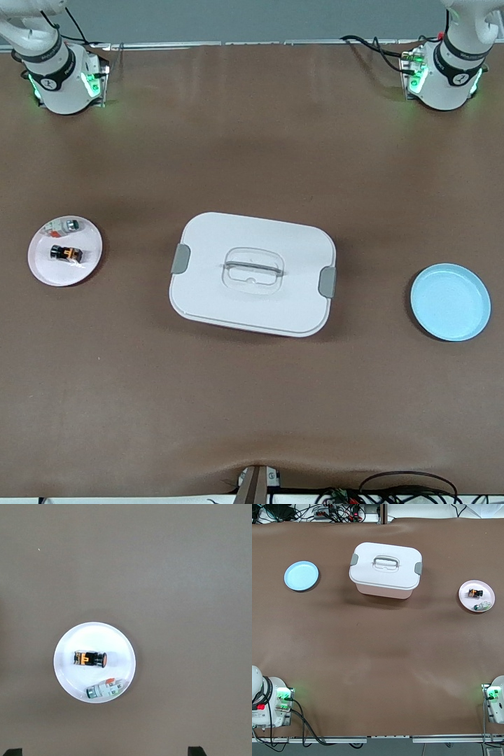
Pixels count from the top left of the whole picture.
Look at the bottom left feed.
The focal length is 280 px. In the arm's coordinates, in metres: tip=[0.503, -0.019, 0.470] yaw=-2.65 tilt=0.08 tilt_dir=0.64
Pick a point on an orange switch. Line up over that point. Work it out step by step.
Orange switch: pixel (89, 659)
Where the gripper would land: (134, 650)
Error right in the image ≈ -0.094 m
Error up in the image ≈ -0.014 m
Image right, in the arm's axes = (cos(yaw), sin(yaw)) = (cos(-2.65), sin(-2.65)) = (-0.882, -0.472)
Image up, in the arm's axes = (-sin(yaw), cos(yaw)) = (0.472, -0.882)
Move = error right × image right + error up × image up = -0.094 × (-0.882, -0.472) + (-0.014) × (0.472, -0.882) = (0.076, 0.057) m
New position = tip + move = (0.503, -0.019) + (0.076, 0.057) = (0.579, 0.038) m
Distance to move = √(0.076² + 0.057²) = 0.095 m
Already lined up (within 0.02 m)? 0.095 ≥ 0.02, so no
